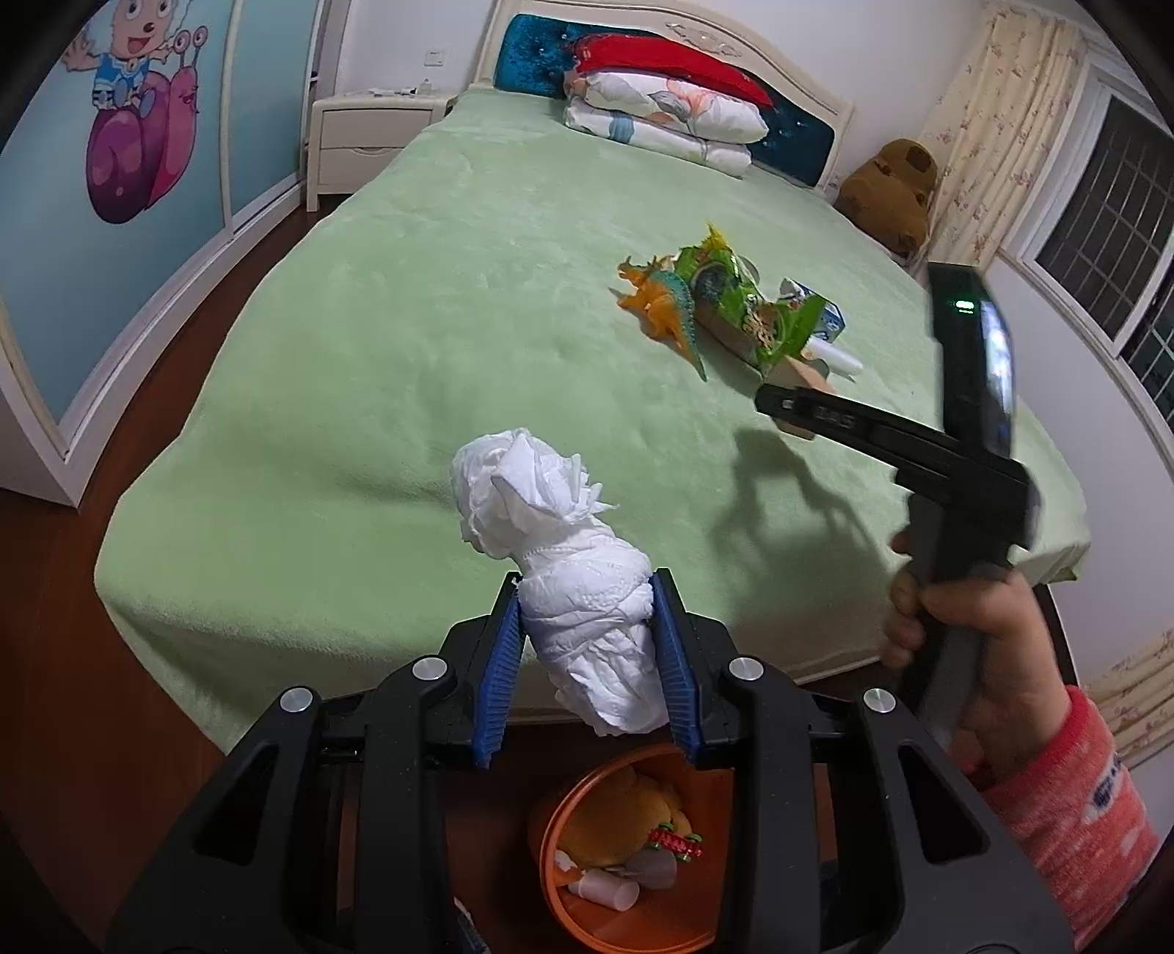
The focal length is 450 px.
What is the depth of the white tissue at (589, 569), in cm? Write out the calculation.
Actual span ≈ 3.0 cm
Edge pixels: (521, 609), (630, 546)
Apparent span = √((630 − 521)² + (609 − 546)²) = 126 px
Distance from the camera = focal length × actual span / apparent span = 450 × 3.0 / 126 = 10.7 cm
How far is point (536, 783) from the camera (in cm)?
50.6
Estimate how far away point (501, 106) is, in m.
1.11
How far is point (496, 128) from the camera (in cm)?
81.9
